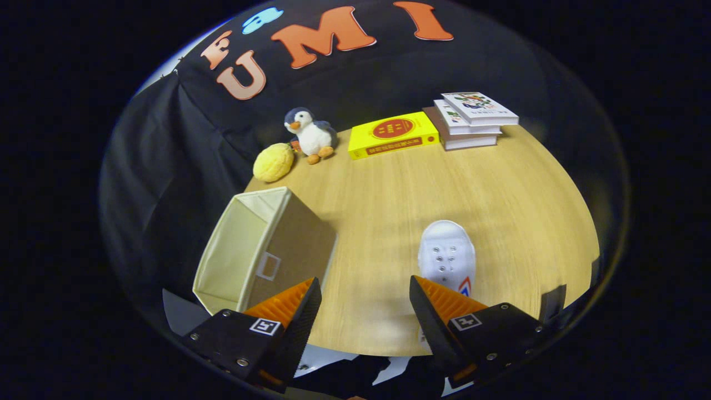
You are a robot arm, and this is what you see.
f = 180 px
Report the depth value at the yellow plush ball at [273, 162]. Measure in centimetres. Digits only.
58.3

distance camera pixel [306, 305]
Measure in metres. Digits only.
0.100

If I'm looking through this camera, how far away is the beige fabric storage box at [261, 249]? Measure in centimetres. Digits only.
20.2

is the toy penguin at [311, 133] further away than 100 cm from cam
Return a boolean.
false

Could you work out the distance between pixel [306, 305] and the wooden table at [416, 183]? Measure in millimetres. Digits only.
364

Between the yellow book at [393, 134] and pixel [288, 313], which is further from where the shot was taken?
yellow book at [393, 134]

